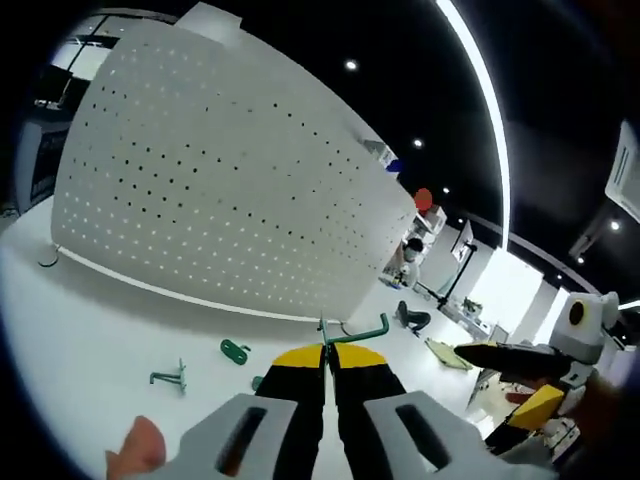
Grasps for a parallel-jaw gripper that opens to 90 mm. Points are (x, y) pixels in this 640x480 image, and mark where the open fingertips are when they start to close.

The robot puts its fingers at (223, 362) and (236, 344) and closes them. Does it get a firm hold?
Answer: Yes

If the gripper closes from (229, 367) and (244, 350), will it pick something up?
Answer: Yes

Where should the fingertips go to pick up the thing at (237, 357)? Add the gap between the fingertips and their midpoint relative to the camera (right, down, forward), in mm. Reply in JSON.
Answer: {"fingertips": [[211, 339], [254, 369]], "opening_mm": 76, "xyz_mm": [-132, 156, 251]}

